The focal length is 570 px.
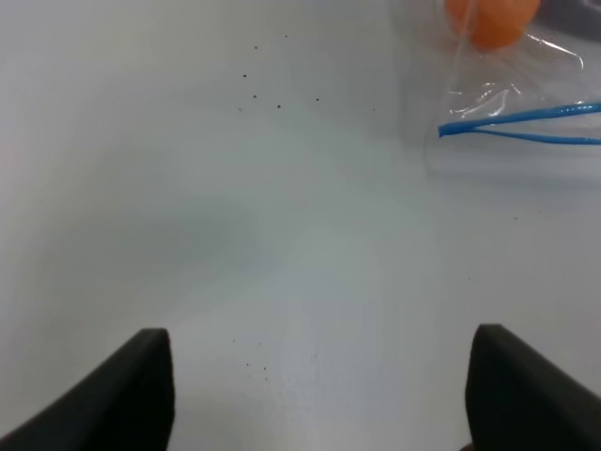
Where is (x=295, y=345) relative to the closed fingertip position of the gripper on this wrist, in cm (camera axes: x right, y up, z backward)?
(-1.1, -5.1, -27.2)

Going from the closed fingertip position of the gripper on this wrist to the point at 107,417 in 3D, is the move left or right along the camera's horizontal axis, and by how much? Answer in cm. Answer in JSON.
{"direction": "left", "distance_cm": 3.4}

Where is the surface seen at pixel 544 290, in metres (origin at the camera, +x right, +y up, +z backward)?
(0.175, -0.045, -0.421)

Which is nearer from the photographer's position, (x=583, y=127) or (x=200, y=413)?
(x=200, y=413)

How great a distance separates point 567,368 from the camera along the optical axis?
38.6cm

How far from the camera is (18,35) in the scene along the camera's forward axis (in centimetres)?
50.7

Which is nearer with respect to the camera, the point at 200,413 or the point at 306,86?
the point at 200,413

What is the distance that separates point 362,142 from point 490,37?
0.163 meters

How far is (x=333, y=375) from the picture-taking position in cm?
38.3

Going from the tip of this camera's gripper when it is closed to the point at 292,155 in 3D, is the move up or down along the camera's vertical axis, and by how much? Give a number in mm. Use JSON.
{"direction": "up", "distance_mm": 90}

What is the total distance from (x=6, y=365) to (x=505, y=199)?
38.5 cm

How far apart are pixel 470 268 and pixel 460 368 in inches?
3.15

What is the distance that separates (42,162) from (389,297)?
0.290 metres

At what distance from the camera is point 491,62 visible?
0.518 metres

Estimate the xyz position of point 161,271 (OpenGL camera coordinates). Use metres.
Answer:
(-0.107, -0.031, -0.421)

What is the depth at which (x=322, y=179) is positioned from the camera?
1.504 feet

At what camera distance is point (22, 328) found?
0.397 m

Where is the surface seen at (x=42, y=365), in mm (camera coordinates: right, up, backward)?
(-175, -91, -384)

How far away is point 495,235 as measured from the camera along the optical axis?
1.456 ft

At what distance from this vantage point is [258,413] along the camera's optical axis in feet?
1.207

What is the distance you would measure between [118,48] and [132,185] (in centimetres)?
14.0

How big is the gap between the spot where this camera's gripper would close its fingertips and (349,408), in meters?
0.262

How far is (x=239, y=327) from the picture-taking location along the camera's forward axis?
15.82 inches

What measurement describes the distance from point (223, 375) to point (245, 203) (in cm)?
13.4
